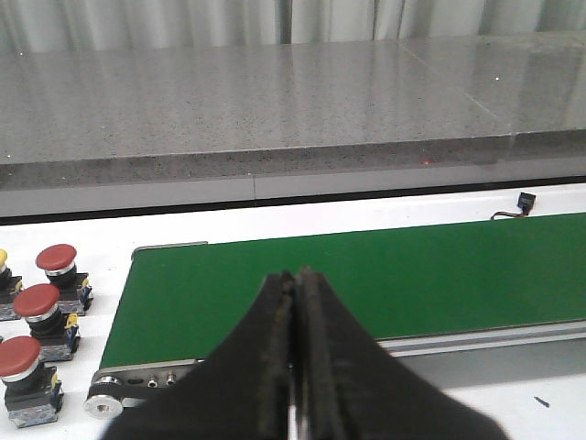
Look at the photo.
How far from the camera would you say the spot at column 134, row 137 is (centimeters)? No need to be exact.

66 cm

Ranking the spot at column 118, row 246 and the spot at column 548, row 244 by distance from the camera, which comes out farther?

the spot at column 118, row 246

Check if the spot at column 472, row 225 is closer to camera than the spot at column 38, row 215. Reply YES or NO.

YES

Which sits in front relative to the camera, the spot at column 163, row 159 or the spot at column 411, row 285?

the spot at column 411, row 285

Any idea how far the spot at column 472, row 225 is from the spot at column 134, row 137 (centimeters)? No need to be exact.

47 cm

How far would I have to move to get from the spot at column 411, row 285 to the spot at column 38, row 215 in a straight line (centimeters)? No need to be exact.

53 cm

